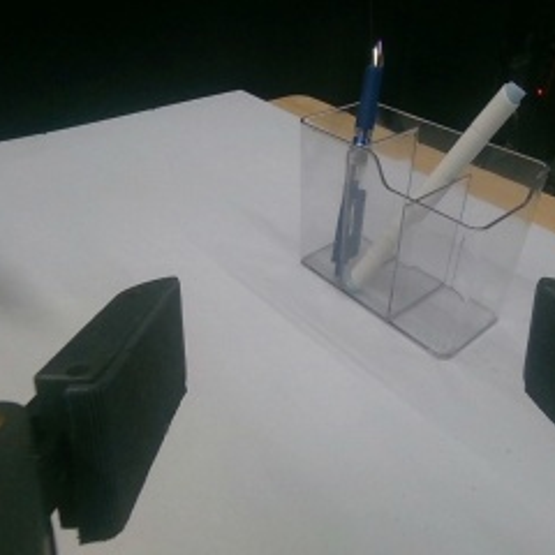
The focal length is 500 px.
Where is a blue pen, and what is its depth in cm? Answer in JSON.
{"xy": [352, 197], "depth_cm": 28.2}
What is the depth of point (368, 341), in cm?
29.3
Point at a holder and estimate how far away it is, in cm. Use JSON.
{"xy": [415, 250], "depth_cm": 26.2}
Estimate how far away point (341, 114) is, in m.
0.314
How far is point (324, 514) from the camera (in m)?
0.209
